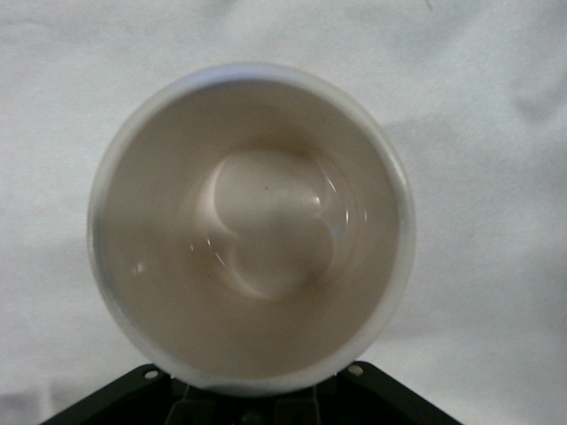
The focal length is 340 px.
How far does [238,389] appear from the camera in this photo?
0.330ft

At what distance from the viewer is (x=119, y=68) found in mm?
207

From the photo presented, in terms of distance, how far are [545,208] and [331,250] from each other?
120 mm

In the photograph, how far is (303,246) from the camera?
0.182m

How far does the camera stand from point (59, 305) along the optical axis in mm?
218

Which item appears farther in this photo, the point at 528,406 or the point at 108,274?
the point at 528,406

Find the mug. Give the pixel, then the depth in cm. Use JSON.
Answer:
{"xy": [252, 221], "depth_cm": 18.2}

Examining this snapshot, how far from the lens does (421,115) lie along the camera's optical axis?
0.191 metres

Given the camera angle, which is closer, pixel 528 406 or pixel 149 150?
pixel 149 150

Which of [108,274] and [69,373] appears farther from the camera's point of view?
[69,373]

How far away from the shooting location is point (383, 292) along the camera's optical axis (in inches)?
7.14

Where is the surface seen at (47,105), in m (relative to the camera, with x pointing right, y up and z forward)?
(-0.150, 0.068, 0.213)

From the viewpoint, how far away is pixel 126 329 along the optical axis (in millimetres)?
109

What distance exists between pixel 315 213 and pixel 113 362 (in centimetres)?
16.0

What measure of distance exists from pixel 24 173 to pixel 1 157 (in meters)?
0.019

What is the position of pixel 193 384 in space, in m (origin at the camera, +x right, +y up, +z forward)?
(-0.027, -0.051, 0.101)

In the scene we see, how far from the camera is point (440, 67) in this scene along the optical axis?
0.618ft

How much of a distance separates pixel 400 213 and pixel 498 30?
11.3cm
